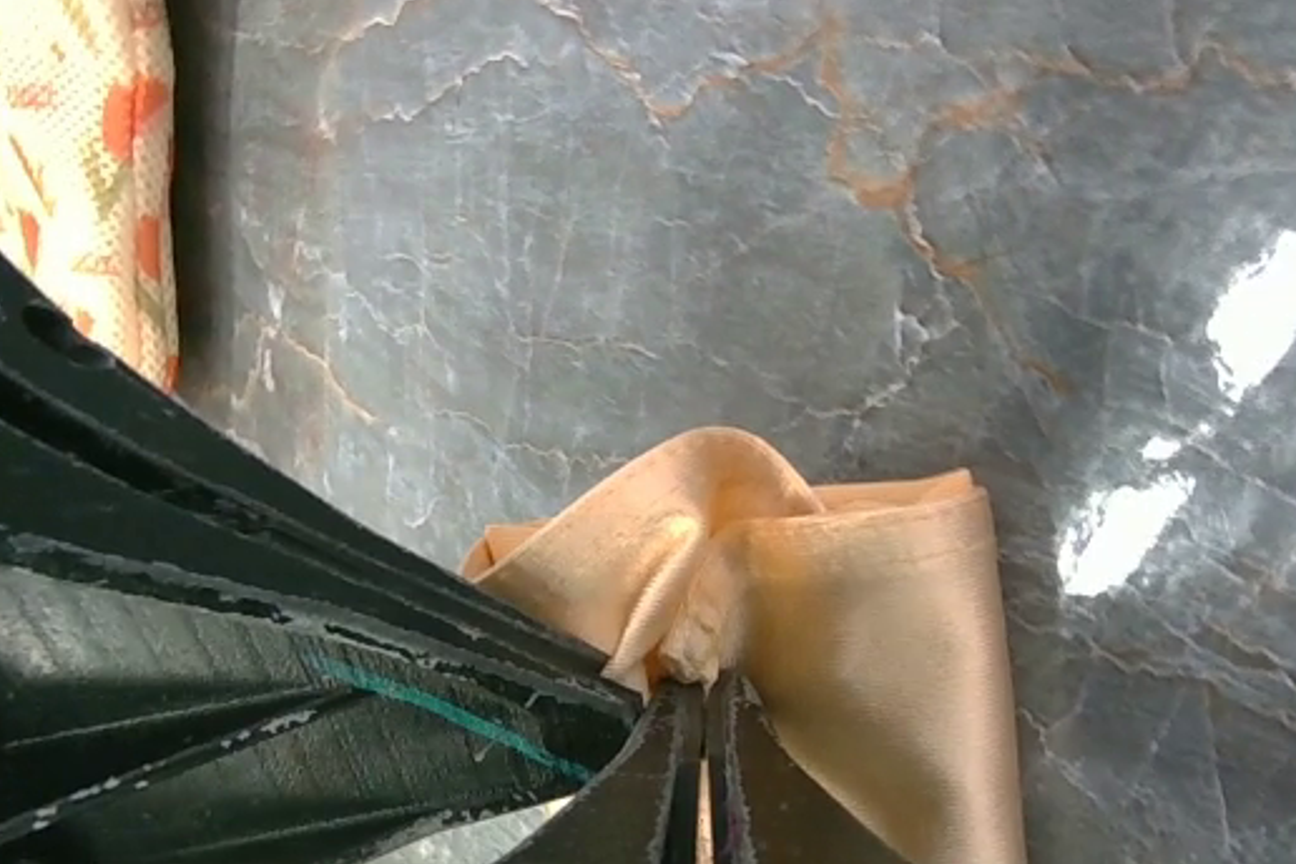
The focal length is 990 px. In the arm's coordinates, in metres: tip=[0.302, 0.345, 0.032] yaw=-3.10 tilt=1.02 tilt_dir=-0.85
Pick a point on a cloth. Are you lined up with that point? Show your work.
Cloth: at (702, 563)
Going straight down, the gripper lands at: (708, 697)
Error right in the image ~ 0.009 m
Error up in the image ~ 0.023 m
Image right, in the arm's axes = (cos(yaw), sin(yaw)) = (cos(-3.10), sin(-3.10)) = (-0.999, -0.042)
Image up, in the arm's axes = (-sin(yaw), cos(yaw)) = (0.042, -0.999)
Move = error right * image right + error up * image up = 0.009 * (-0.999, -0.042) + 0.023 * (0.042, -0.999) = (-0.008, -0.023) m
Target = tip + move = (0.302, 0.345) + (-0.008, -0.023) = (0.294, 0.322) m
Length of the move = sqrt((-0.008)**2 + (-0.023)**2) = 0.024 m
Lined up (within 0.02 m)? 0.024 >= 0.02, so no
